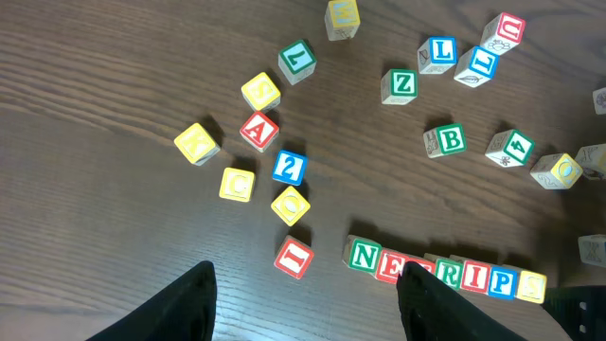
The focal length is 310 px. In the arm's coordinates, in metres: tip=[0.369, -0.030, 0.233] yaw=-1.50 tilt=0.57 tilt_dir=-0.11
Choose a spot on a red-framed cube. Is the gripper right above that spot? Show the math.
Red-framed cube: at (295, 255)
Where the gripper would land: (278, 224)
Gap right in the image ≈ 0.017 m
Gap up in the image ≈ -0.027 m
Image right, in the arm's axes = (cos(yaw), sin(yaw)) = (cos(-1.50), sin(-1.50)) = (0.071, -0.997)
Image up, in the arm's axes = (-sin(yaw), cos(yaw)) = (0.997, 0.071)
Move = gap right × image right + gap up × image up = 0.017 × (0.071, -0.997) + (-0.027) × (0.997, 0.071) = (-0.026, -0.019) m
Goal = tip + move = (0.369, -0.030) + (-0.026, -0.019) = (0.343, -0.049) m
Distance to move = √((-0.026)² + (-0.019)²) = 0.032 m
Lined up (within 0.02 m)? 0.032 ≥ 0.02, so no
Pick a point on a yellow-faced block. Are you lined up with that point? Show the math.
Yellow-faced block: at (291, 206)
Where the gripper would land: (278, 224)
Gap right in the image ≈ 0.011 m
Gap up in the image ≈ 0.020 m
Image right, in the arm's axes = (cos(yaw), sin(yaw)) = (cos(-1.50), sin(-1.50)) = (0.071, -0.997)
Image up, in the arm's axes = (-sin(yaw), cos(yaw)) = (0.997, 0.071)
Move = gap right × image right + gap up × image up = 0.011 × (0.071, -0.997) + 0.020 × (0.997, 0.071) = (0.021, -0.010) m
Goal = tip + move = (0.369, -0.030) + (0.021, -0.010) = (0.390, -0.040) m
Distance to move = √(0.021² + (-0.010)²) = 0.023 m
Lined up (within 0.02 m)? 0.023 ≥ 0.02, so no
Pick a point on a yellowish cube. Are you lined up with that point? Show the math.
Yellowish cube: at (259, 90)
Where the gripper would land: (278, 224)
Gap right in the image ≈ -0.022 m
Gap up in the image ≈ 0.137 m
Image right, in the arm's axes = (cos(yaw), sin(yaw)) = (cos(-1.50), sin(-1.50)) = (0.071, -0.997)
Image up, in the arm's axes = (-sin(yaw), cos(yaw)) = (0.997, 0.071)
Move = gap right × image right + gap up × image up = -0.022 × (0.071, -0.997) + 0.137 × (0.997, 0.071) = (0.135, 0.032) m
Goal = tip + move = (0.369, -0.030) + (0.135, 0.032) = (0.504, 0.002) m
Distance to move = √(0.135² + 0.032²) = 0.139 m
Lined up (within 0.02 m)? 0.139 ≥ 0.02, so no
